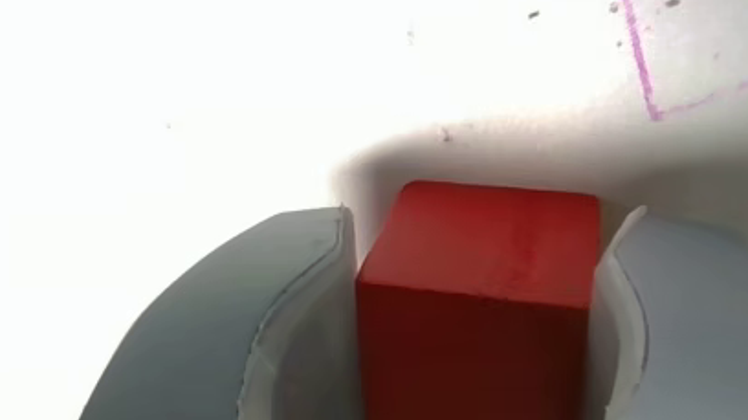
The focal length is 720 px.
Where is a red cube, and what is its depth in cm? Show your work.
Pixel: (477, 272)
Opposite edges: (358, 312), (584, 337)
Span in the image = √((584 − 358)² + (337 − 312)²) = 227 px
Real span ≈ 3.6 cm
Distance from the camera = focal length × real span ÷ span in the image = 720 × 3.6 ÷ 227 = 11.4 cm
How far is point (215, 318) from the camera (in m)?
0.094
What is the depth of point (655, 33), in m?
0.122
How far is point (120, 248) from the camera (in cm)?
18.7
